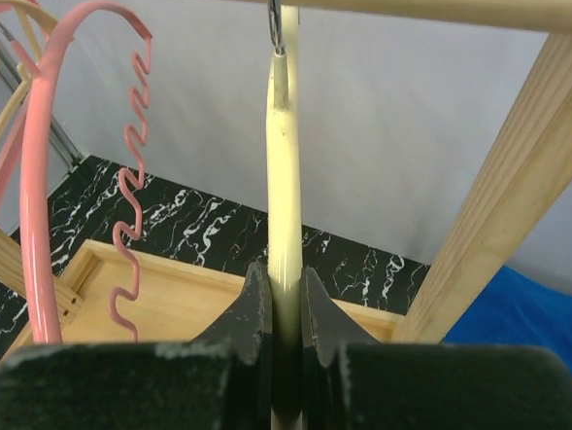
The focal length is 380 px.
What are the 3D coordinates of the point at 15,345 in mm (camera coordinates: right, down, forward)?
(-412, 199, 576)

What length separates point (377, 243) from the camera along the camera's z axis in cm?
69.3

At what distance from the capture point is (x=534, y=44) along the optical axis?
1.138ft

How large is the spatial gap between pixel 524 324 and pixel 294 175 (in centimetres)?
47.7

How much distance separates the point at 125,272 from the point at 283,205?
0.634 m

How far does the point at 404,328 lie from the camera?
0.340m

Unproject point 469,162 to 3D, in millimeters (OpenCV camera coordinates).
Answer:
(231, -65, 473)

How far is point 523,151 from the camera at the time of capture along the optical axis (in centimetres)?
13.9

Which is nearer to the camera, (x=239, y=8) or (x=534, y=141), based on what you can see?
(x=534, y=141)

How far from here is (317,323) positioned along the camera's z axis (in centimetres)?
8.9

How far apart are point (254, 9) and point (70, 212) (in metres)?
0.589

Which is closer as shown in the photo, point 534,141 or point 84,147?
point 534,141

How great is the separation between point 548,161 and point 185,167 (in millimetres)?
700

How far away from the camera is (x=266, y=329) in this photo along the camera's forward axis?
89 millimetres

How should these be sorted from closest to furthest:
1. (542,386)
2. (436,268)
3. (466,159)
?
(542,386), (436,268), (466,159)

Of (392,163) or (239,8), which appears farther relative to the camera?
(392,163)

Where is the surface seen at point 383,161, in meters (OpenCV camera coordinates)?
(0.136, -0.074, 0.533)

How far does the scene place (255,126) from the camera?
0.586 meters

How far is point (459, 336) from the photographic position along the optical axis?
1.605ft

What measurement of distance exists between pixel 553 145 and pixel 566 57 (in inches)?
1.07

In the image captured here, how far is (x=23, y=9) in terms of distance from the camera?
321 millimetres

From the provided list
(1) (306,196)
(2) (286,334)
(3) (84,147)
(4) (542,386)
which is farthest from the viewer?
(3) (84,147)

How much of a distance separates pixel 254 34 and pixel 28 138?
0.339 meters
